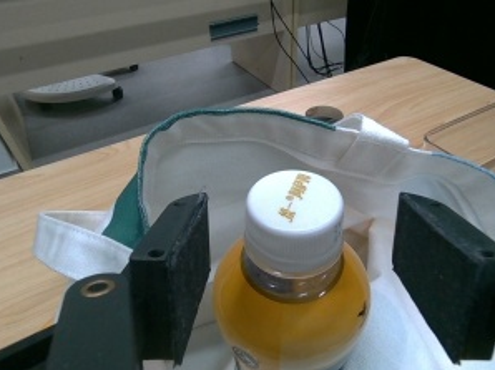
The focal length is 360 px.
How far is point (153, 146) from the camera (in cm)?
16.1
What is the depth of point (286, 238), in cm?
10.0
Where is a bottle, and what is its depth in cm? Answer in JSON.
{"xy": [291, 302], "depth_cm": 11.5}
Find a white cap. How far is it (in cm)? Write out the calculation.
Location: (294, 199)
Opposite edges: (246, 222), (341, 222)
Span in the image = 341 − 246 = 95 px
Actual span ≈ 2.7 cm
Depth = focal length × actual span ÷ span in the image = 360 × 2.7 ÷ 95 = 10.2 cm
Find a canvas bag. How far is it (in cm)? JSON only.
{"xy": [213, 148], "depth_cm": 18.8}
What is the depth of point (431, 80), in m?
0.544
